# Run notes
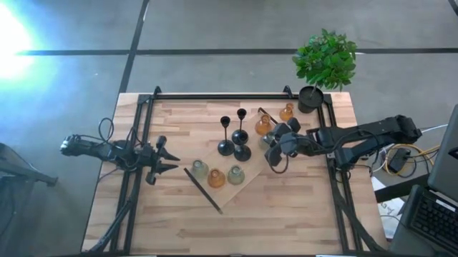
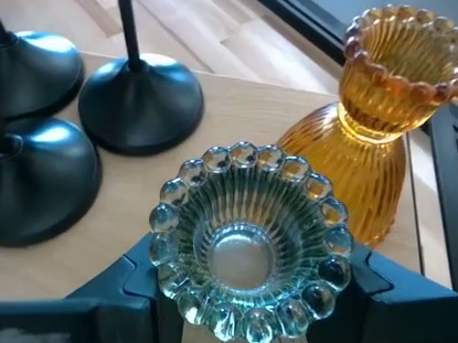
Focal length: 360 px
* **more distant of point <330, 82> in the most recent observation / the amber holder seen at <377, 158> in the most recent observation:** Point <330, 82> in the most recent observation
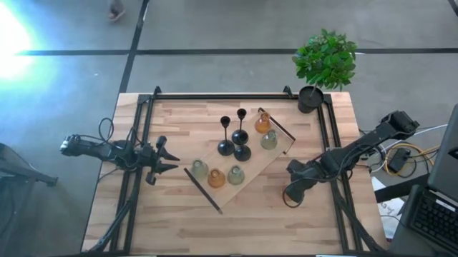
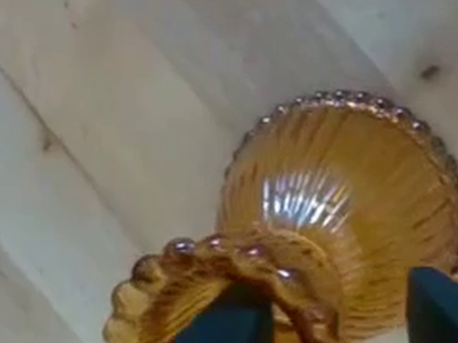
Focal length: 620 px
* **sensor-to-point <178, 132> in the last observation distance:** 19 centimeters
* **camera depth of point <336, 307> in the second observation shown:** 7 centimeters
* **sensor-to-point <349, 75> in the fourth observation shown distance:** 16 centimeters
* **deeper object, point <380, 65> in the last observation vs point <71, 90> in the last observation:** Point <71, 90> in the last observation
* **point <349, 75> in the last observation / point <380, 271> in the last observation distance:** 6 centimeters
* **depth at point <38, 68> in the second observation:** 19 centimeters
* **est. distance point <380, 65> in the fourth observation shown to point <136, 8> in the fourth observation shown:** 7 centimeters
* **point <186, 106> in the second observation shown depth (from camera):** 19 centimeters
